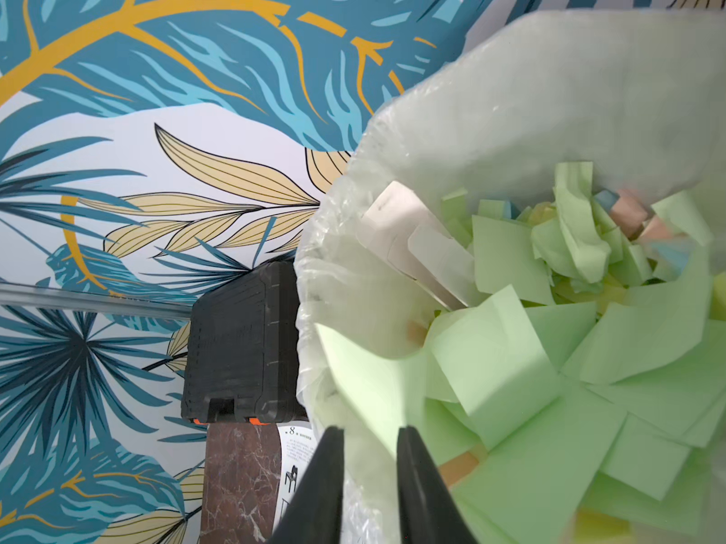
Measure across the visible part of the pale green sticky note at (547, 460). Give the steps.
Physical size ≈ 4.2 cm
Endpoints: (512, 434), (586, 488)
Size in the image = √((586 − 512)² + (488 − 434)²) = 92 px
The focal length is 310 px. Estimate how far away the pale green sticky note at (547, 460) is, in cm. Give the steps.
Distance from the camera = focal length × physical size / size in the image = 310 × 4.2 / 92 = 14.2 cm
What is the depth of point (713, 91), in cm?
10.8
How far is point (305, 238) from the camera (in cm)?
19.9
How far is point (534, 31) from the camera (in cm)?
13.8
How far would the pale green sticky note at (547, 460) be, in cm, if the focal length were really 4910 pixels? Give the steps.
Distance from the camera = focal length × physical size / size in the image = 4910 × 4.2 / 92 = 224.2 cm
